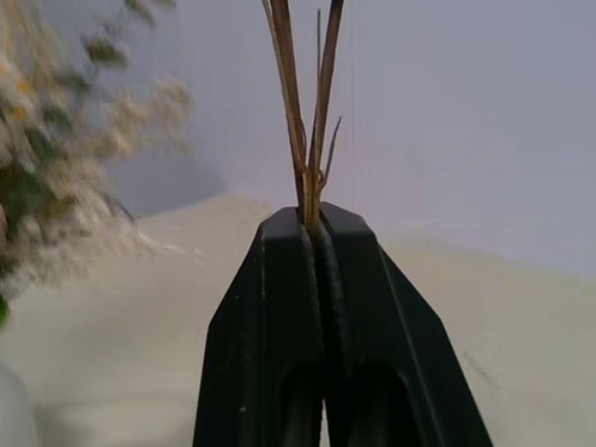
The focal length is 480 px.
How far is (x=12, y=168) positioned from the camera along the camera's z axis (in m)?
0.20

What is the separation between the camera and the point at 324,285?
0.07 meters

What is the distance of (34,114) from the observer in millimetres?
208

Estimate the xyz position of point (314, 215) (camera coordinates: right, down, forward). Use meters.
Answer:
(0.003, -0.002, 0.086)

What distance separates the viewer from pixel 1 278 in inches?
8.53

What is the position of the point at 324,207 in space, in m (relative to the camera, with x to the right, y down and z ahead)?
(0.005, -0.003, 0.088)

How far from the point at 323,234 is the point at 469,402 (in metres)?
0.03

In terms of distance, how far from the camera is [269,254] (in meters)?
0.07

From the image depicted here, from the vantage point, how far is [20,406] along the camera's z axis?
0.25 metres

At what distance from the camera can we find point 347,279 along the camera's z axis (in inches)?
2.70

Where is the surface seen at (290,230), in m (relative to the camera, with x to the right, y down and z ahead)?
(-0.001, 0.001, 0.080)

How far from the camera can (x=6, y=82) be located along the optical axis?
20.4 cm

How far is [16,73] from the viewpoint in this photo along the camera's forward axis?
0.680 feet
